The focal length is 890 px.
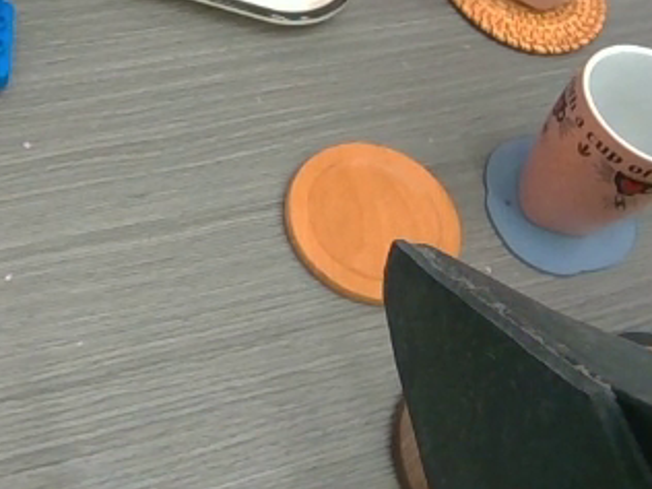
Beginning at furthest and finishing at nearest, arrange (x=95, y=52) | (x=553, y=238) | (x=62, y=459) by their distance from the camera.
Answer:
(x=553, y=238)
(x=95, y=52)
(x=62, y=459)

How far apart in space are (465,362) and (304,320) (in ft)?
1.02

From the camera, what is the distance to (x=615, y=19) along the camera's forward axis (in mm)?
596

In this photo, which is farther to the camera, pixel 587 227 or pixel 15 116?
pixel 587 227

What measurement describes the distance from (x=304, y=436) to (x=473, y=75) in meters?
0.24

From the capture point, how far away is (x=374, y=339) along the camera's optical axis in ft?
1.44

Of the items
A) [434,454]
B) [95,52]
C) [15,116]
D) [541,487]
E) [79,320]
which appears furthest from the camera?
[95,52]

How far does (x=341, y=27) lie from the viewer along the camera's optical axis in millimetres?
525

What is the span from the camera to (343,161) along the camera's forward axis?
1.556 feet

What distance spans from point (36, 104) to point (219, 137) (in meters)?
0.10

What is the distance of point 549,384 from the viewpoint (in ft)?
0.32

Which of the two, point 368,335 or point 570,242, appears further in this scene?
point 570,242

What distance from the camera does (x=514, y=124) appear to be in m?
0.53

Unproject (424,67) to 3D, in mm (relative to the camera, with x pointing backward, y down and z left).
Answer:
(-530, -103, -55)

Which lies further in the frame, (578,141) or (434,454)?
(578,141)

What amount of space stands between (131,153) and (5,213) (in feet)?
0.24

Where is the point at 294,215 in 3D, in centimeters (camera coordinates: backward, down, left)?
(-44.9, -1.5, 1.7)

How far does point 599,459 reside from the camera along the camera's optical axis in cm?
9.0

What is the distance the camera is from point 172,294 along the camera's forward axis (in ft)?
1.36

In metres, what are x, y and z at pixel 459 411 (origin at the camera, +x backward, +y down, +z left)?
(-0.124, 0.021, -0.016)

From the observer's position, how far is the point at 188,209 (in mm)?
439

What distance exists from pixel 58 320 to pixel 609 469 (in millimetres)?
337
